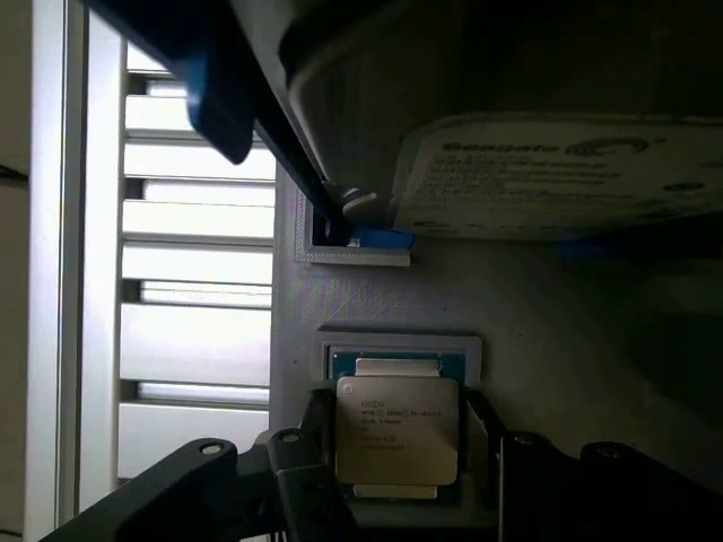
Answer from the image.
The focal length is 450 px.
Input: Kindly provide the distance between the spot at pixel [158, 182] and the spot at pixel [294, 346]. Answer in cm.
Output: The distance from the spot at pixel [158, 182] to the spot at pixel [294, 346] is 8.2 cm.
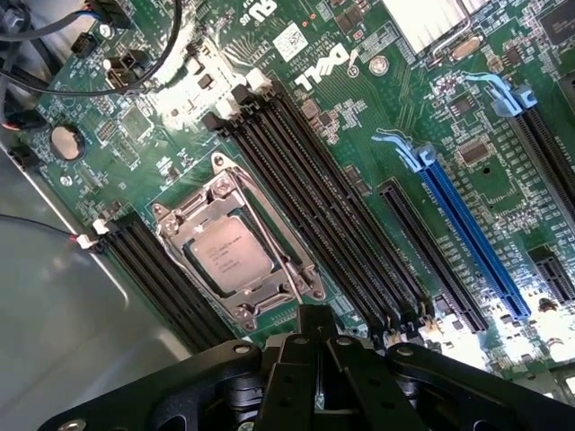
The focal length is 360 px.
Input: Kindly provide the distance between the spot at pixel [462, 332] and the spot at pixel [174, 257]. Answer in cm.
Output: The distance from the spot at pixel [462, 332] to the spot at pixel [174, 257] is 17.5 cm.
